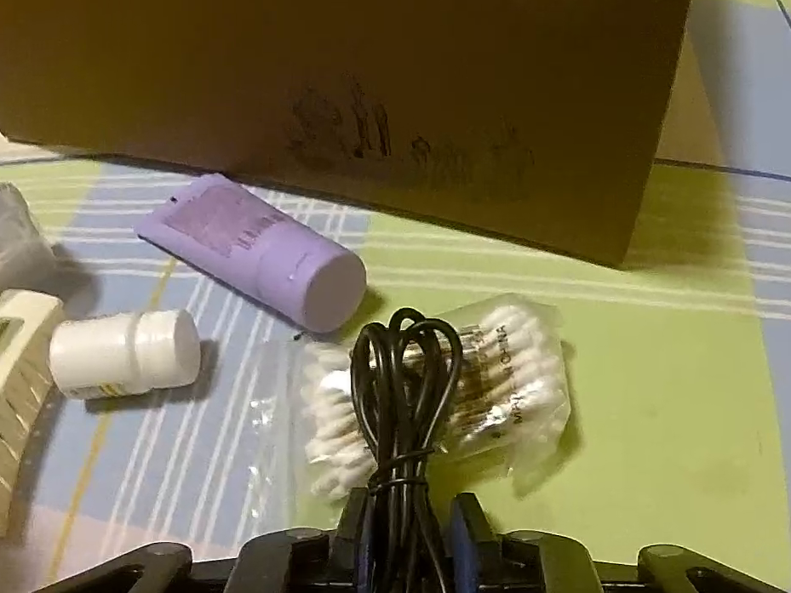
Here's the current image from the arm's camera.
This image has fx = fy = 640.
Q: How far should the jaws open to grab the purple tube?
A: 1.2 inches.
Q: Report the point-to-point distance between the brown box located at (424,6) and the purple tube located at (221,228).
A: 4.1 inches.
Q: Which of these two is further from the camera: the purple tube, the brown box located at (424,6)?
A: The purple tube.
